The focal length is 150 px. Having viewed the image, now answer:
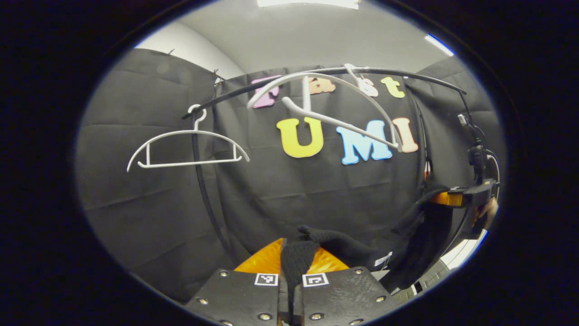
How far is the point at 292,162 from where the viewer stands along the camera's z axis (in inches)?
38.53

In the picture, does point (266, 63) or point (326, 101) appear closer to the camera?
point (326, 101)

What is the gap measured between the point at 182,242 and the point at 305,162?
0.995m

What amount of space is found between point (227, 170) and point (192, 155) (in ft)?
0.961

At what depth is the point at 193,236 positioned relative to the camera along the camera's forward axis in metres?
0.642

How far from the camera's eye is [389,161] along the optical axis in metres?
0.869

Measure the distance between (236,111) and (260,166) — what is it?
23.12 inches

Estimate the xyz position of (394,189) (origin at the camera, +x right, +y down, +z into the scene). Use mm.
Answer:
(768, 196, 841)

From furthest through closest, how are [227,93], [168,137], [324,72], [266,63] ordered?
[266,63] > [168,137] > [227,93] > [324,72]

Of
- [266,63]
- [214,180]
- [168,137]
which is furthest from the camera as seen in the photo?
[266,63]

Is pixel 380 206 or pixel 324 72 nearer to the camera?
pixel 324 72

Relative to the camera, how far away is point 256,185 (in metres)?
0.980

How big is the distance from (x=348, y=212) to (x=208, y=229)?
0.956 m

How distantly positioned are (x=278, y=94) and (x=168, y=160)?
3.217 feet

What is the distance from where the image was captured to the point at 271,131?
3.372 ft

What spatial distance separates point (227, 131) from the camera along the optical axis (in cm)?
105.1

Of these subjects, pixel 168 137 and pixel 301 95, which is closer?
pixel 168 137

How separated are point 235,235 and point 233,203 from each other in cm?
30.1

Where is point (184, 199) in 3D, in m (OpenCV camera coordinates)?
(-0.633, 0.235, 0.689)

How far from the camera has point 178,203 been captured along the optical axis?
637mm

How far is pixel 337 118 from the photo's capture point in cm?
96.9

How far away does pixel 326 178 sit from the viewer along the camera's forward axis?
0.934 meters

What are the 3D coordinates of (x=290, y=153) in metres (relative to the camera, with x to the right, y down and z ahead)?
(0.007, -0.092, 1.003)
